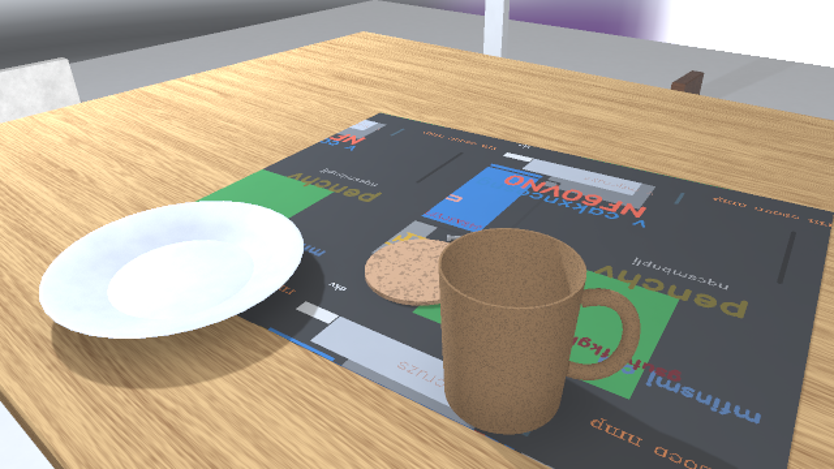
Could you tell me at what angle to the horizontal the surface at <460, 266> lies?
88°.
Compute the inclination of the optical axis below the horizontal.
30°.
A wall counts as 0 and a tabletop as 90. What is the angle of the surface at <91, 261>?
66°.
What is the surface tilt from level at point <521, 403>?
87°.
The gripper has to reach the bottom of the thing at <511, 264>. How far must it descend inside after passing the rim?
89mm.
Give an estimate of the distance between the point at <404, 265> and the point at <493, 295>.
128mm.
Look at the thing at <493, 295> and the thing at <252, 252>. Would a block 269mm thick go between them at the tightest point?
No.
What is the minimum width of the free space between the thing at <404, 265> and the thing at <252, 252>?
52mm.
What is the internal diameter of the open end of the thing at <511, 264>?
80mm.
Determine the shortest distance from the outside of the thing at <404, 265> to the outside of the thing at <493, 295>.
62mm.
